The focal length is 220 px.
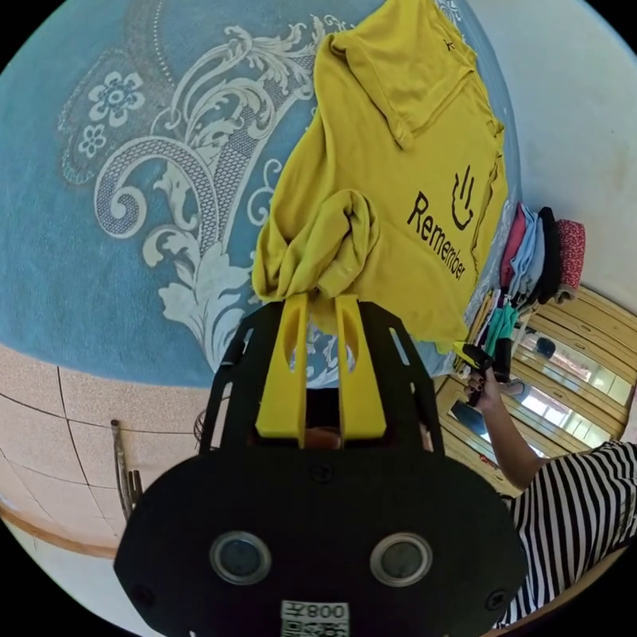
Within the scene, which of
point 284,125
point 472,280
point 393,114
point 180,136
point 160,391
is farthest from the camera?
point 160,391

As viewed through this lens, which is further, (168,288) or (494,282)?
(494,282)

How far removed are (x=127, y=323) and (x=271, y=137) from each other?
0.538 feet

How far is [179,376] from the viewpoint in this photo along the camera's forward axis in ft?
0.531

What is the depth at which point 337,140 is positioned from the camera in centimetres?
13.6

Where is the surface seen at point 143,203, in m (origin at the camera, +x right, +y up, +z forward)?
(-0.106, 0.066, 0.097)

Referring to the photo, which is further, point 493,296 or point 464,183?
point 493,296

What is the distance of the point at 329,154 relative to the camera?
13.3 cm

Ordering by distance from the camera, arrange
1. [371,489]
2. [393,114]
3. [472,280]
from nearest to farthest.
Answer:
[371,489] < [393,114] < [472,280]

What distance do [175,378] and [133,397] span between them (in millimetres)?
808

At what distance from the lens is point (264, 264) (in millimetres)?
149

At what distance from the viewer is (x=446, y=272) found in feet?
1.265

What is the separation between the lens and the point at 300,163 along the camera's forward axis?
0.441 ft

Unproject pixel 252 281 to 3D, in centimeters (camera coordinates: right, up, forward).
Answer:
(-5.1, 2.8, 16.4)

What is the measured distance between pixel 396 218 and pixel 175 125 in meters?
0.229

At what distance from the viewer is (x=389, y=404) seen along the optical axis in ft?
0.229

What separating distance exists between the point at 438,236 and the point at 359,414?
1.102ft

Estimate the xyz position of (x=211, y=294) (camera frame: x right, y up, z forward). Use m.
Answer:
(-0.077, 0.017, 0.150)

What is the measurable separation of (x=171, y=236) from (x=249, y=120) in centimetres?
9.3

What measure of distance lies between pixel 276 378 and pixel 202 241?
10.9cm

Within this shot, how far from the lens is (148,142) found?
81 mm

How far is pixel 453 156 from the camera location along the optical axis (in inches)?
9.94

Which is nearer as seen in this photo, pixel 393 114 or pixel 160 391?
pixel 393 114
